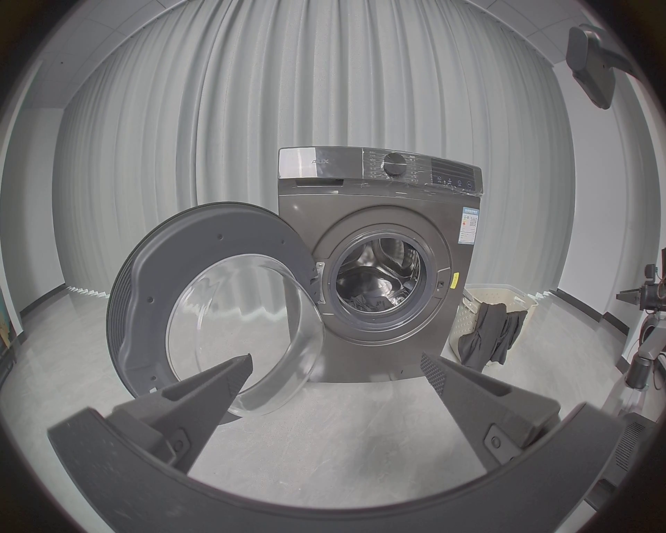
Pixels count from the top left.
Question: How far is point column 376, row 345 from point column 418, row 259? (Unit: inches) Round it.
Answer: around 13 inches

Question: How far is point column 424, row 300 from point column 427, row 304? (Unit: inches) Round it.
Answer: around 1 inch

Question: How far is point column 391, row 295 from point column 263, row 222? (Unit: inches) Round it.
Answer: around 29 inches

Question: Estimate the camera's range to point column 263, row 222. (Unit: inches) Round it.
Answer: around 12 inches

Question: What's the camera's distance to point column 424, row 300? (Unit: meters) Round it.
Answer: around 0.56 meters

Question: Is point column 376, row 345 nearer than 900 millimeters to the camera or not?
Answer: yes

